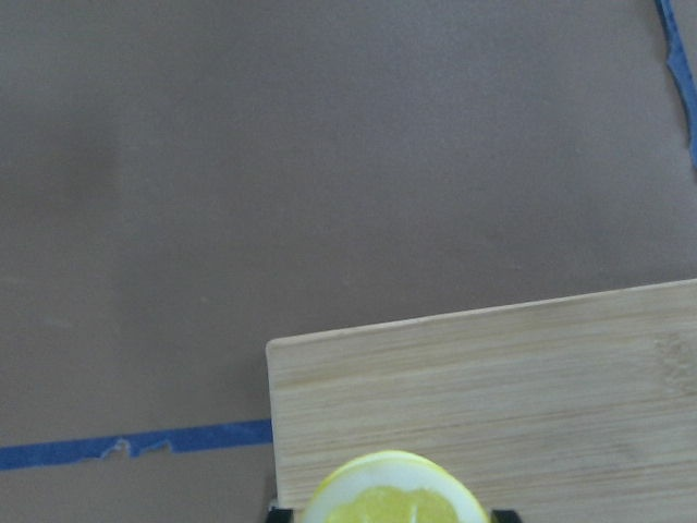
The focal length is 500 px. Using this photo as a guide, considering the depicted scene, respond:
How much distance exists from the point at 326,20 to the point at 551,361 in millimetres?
197

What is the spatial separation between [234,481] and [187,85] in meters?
0.193

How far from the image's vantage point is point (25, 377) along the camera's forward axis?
0.770ft

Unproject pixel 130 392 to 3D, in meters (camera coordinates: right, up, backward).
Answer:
(-0.100, -0.060, -0.228)

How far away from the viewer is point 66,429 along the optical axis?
0.227m

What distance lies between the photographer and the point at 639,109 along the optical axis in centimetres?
23.2

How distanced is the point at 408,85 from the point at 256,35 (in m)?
0.085

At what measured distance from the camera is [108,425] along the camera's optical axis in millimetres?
226

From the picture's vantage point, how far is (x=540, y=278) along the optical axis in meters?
0.220

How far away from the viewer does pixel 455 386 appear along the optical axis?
198 millimetres

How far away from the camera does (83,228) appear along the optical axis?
0.248 metres

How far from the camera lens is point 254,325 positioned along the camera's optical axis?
9.01 inches

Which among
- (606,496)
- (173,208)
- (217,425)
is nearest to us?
(606,496)

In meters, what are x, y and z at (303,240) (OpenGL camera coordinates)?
(-0.022, 0.009, -0.236)

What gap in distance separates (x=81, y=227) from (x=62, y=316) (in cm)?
4.4

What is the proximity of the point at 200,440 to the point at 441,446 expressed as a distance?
0.104 meters

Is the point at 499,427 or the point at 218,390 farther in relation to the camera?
the point at 218,390

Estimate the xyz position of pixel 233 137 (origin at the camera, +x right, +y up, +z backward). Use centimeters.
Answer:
(-5.8, 6.1, -25.1)

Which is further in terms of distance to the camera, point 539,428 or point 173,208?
point 173,208

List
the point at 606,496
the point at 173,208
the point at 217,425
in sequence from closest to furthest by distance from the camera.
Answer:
the point at 606,496 → the point at 217,425 → the point at 173,208

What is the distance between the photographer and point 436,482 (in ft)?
0.440

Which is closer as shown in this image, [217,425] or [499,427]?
[499,427]

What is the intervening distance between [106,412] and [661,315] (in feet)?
0.783
